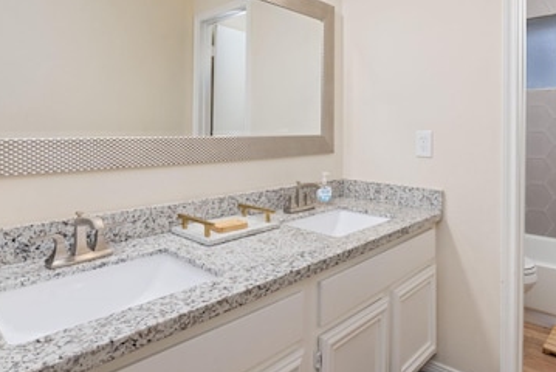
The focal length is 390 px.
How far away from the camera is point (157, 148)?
1.40 meters

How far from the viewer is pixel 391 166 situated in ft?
6.44

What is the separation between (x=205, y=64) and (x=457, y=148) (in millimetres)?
1163

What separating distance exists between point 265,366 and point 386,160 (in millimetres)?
1233

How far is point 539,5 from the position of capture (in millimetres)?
2660

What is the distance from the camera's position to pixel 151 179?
1.41 metres

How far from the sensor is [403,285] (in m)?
1.59

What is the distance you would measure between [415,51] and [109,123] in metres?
1.39

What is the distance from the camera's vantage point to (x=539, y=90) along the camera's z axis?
275 centimetres

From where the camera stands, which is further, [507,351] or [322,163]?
[322,163]

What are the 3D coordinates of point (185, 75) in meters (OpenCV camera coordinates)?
(-0.35, -0.43, 1.47)

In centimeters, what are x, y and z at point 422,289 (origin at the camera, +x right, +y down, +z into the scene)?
(63, 43, 172)

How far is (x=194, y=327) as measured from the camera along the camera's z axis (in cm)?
90

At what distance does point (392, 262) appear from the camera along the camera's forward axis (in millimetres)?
1517

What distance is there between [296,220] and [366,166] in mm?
616

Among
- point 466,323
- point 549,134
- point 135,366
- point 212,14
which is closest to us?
point 135,366

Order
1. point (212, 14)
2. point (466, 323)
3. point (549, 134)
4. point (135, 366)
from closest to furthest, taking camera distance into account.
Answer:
point (135, 366)
point (212, 14)
point (466, 323)
point (549, 134)

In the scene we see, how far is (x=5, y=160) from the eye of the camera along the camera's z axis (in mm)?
1095

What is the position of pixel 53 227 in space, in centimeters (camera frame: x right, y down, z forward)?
(-64, 11, 118)

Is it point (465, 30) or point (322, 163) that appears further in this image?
point (322, 163)

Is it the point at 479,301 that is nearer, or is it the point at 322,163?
the point at 479,301

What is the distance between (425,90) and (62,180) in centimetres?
153

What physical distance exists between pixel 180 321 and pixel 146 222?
0.60 meters
